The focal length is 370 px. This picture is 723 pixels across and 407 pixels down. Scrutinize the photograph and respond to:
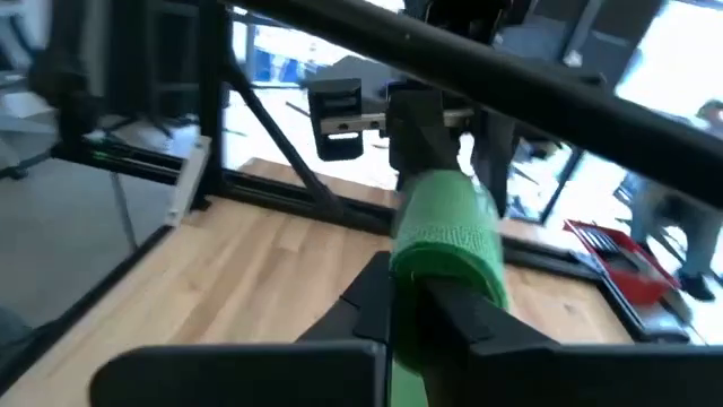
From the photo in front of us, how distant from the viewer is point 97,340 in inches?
14.46

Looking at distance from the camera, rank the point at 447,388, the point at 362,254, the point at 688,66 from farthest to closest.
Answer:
the point at 688,66, the point at 362,254, the point at 447,388

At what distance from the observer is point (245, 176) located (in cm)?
68.5

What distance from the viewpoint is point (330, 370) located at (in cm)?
3.5

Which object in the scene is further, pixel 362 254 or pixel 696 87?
pixel 696 87

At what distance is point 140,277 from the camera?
1.472 ft

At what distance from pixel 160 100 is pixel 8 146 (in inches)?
33.24

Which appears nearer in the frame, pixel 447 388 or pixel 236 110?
pixel 447 388

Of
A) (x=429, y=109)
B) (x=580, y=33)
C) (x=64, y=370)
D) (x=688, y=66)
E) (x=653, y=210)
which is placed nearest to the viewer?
(x=429, y=109)

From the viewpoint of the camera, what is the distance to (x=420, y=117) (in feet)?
0.686

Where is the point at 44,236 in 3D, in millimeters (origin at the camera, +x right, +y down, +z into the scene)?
(-1317, 130, 1469)

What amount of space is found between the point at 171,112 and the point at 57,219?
1.217 metres

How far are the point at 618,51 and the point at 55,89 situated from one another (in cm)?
361.4

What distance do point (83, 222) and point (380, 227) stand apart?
62.38 inches

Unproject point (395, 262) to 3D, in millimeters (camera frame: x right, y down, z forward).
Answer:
(7, 15, 92)

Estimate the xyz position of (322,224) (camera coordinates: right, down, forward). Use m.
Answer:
(-0.080, 0.034, 0.639)

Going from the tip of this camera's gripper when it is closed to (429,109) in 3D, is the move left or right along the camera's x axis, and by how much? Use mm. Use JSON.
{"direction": "right", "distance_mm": 25}

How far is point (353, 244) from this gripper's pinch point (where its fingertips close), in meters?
0.504

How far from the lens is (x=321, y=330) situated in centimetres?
6.2

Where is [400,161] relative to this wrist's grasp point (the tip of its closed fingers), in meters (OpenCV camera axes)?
(0.010, -0.046, 0.123)

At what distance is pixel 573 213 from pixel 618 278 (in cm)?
88.1

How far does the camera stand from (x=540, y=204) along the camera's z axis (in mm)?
2729

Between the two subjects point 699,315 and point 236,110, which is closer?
point 236,110

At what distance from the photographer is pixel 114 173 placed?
0.640 m

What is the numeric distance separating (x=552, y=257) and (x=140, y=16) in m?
2.573

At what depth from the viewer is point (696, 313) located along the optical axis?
2.141m

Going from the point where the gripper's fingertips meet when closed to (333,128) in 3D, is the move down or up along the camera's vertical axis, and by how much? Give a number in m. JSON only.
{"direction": "up", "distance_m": 0.067}
